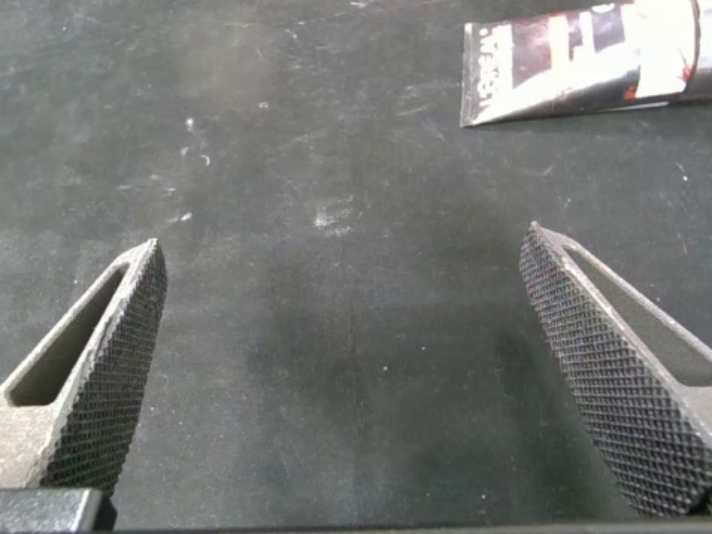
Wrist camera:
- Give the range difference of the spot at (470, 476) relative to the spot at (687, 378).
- Compared with the spot at (687, 378), the spot at (470, 476) is farther from the lens by 0.114 m.
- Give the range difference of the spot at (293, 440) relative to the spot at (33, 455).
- Compared with the spot at (33, 455), the spot at (293, 440) is farther from the lens by 0.140 m.
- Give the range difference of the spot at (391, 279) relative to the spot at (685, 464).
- Compared with the spot at (685, 464), the spot at (391, 279) is farther from the lens by 0.158 m.
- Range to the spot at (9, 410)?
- From where the picture was taken, the spot at (9, 410) is about 0.068 m away.
